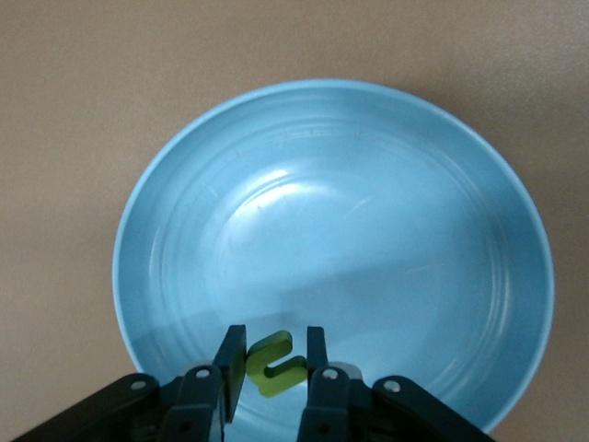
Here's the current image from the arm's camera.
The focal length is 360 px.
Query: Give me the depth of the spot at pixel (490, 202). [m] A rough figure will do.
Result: 0.15 metres
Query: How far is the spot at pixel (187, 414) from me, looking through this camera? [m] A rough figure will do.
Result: 0.09 metres
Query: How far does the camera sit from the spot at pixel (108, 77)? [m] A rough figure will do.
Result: 0.17 metres
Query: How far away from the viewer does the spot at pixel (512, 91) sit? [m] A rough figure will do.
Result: 0.16 metres
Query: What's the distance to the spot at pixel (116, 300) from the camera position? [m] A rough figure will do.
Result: 0.17 metres
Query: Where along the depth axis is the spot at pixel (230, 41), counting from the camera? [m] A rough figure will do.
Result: 0.16 metres
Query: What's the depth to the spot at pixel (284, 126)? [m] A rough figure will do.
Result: 0.16 metres
